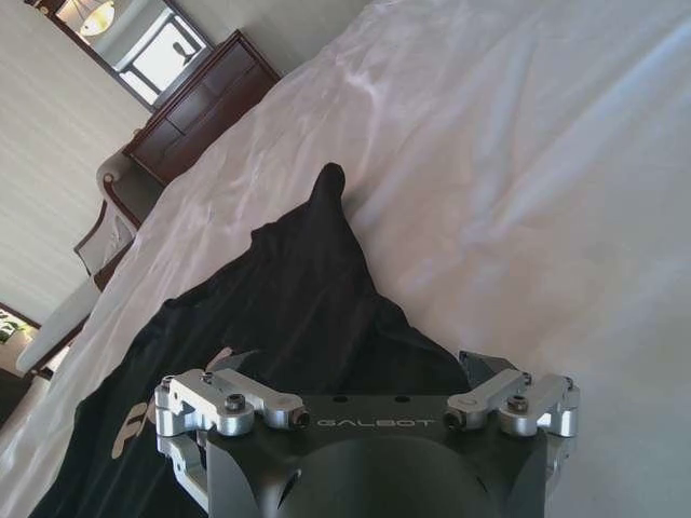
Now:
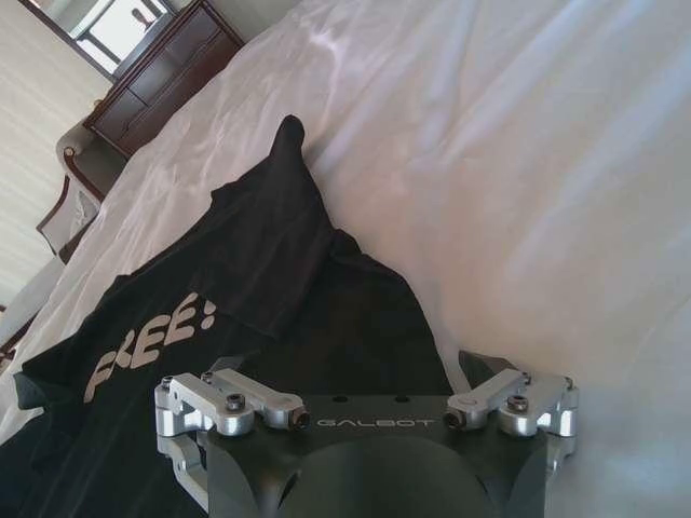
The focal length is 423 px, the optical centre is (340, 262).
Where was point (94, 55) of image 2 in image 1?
[136, 87]
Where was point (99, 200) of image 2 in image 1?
[135, 226]
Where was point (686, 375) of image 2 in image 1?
out of view
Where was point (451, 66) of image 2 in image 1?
[502, 123]
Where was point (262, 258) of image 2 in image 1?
[301, 317]
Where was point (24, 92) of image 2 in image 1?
[71, 121]
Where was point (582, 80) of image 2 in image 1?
[657, 153]
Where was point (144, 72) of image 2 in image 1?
[181, 103]
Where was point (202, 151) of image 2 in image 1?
[237, 189]
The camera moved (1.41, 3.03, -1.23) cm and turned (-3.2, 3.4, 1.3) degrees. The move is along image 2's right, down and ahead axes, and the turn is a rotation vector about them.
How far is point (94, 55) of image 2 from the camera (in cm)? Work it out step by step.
Match in image 1: (136, 87)
Lens distortion: small
Corrected for the turn = (136, 87) rotated by (3.2, -3.4, -1.3) degrees = (94, 58)
Disparity in y = 58 - 55 = 3 px, too small to triangulate
Estimated depth: about 283.9 cm
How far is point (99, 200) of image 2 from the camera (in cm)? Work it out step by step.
Match in image 1: (135, 226)
Lens distortion: small
Corrected for the turn = (135, 226) rotated by (3.2, -3.4, -1.3) degrees = (101, 206)
Disparity in y = 206 - 200 = 6 px, too small to triangulate
Estimated depth: about 270.5 cm
